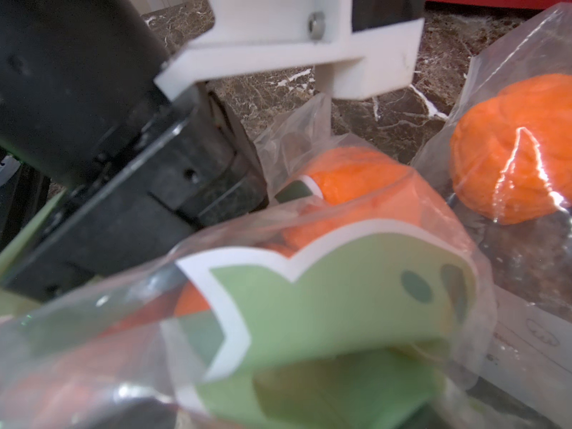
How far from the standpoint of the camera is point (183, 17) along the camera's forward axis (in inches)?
12.45

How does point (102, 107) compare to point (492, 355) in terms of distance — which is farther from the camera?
point (492, 355)

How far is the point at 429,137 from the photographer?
0.651 feet

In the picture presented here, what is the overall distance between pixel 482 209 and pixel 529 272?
0.146 ft

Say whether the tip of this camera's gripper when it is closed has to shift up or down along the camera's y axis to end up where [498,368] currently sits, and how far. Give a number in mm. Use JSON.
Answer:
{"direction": "down", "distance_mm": 21}

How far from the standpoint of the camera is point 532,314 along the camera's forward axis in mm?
139

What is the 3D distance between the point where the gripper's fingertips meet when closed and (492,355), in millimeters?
117

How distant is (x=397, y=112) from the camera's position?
0.701 feet

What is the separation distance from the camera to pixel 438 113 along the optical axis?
0.210m

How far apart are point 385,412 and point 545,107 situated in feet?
0.481

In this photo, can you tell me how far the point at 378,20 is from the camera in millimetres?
68

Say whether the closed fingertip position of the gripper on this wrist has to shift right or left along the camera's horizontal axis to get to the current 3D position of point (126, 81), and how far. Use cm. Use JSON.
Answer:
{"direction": "left", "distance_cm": 3.7}

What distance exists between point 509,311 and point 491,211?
0.051 m

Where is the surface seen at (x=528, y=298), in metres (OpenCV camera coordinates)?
(0.132, 0.043, 0.142)

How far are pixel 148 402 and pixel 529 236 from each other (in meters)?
0.210

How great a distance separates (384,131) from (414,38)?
0.134m

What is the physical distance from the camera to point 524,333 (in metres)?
0.135

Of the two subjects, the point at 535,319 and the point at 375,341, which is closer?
the point at 375,341

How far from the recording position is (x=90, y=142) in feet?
0.203

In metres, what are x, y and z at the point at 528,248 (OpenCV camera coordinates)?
(0.144, 0.019, 0.155)

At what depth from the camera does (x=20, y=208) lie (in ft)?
0.586

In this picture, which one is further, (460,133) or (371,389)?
(460,133)

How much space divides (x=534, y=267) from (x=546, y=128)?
0.076 meters

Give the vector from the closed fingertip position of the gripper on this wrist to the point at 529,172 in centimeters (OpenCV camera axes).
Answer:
(12.2, -6.9, 2.8)

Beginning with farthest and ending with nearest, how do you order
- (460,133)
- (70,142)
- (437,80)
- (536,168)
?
(437,80) → (460,133) → (536,168) → (70,142)

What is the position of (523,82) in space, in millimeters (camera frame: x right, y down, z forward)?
(126, -66, 138)

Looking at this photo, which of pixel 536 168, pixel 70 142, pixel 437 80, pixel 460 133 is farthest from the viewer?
pixel 437 80
